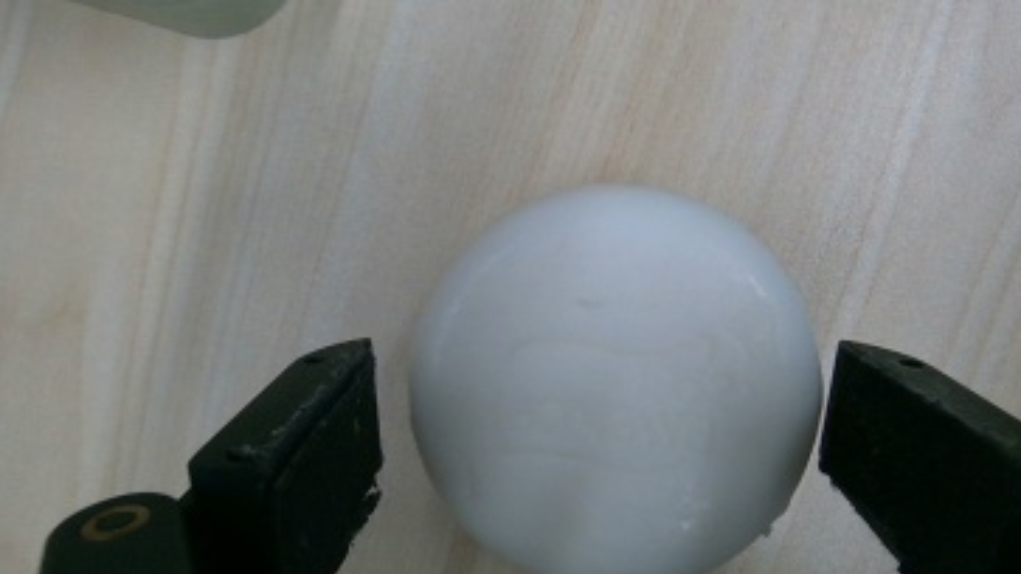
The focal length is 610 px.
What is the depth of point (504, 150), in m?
0.12
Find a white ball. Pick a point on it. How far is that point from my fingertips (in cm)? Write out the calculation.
Where the fingertips would meet: pixel (600, 378), depth ≈ 11.4 cm
White ball: pixel (617, 384), depth ≈ 8.9 cm
Forward = object depth - fingertip depth = 8.9 - 11.4 = -2.5 cm
Right of the fingertips ≈ 0.0 cm
Down from the fingertips ≈ -0.1 cm
Total distance = √(forward² + right² + down²) = √((-2.5)² + 0.0² + (-0.1)²) = 2.5 cm
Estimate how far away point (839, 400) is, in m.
0.09
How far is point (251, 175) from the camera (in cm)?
12.7
